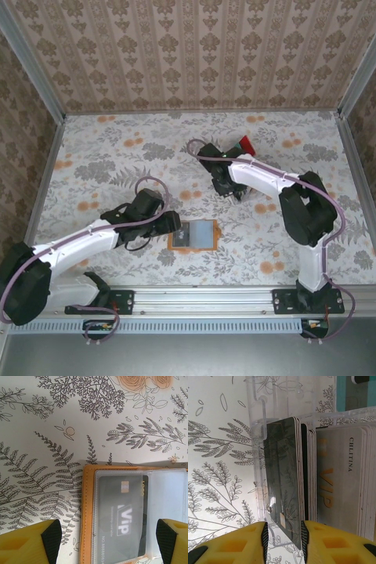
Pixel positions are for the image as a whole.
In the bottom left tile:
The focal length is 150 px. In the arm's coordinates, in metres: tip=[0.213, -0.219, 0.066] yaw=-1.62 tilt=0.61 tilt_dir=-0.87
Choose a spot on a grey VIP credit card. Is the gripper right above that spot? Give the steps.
Grey VIP credit card: at (119, 509)
Where the gripper would land: (85, 507)
Gap right in the image ~ 0.031 m
Gap up in the image ~ -0.005 m
Image right, in the arm's axes = (cos(yaw), sin(yaw)) = (cos(-1.62), sin(-1.62)) = (-0.049, -0.999)
Image up, in the arm's axes = (-sin(yaw), cos(yaw)) = (0.999, -0.049)
Move = gap right * image right + gap up * image up = 0.031 * (-0.049, -0.999) + (-0.005) * (0.999, -0.049) = (-0.007, -0.031) m
Target = tip + move = (0.213, -0.219) + (-0.007, -0.031) = (0.206, -0.250) m
Length of the move = sqrt((-0.007)**2 + (-0.031)**2) = 0.032 m
Lined up (within 0.02 m)? 0.032 >= 0.02, so no
